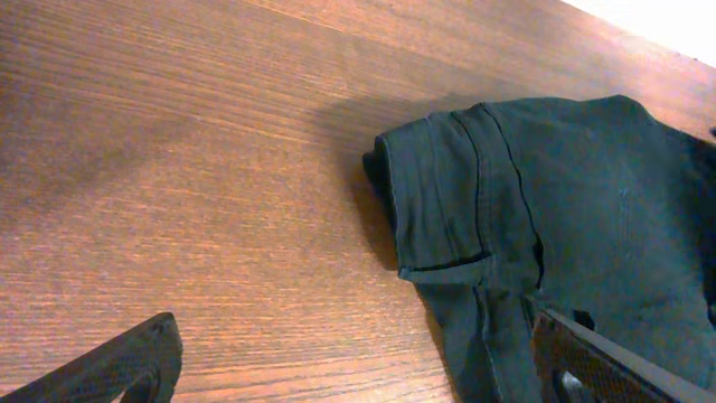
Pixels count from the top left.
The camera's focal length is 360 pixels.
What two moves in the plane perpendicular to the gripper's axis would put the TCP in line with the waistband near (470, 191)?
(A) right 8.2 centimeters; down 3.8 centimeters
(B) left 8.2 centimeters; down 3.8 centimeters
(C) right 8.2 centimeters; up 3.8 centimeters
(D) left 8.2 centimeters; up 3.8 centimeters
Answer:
(A)
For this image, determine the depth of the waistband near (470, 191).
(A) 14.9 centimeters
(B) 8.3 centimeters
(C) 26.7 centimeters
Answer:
(C)
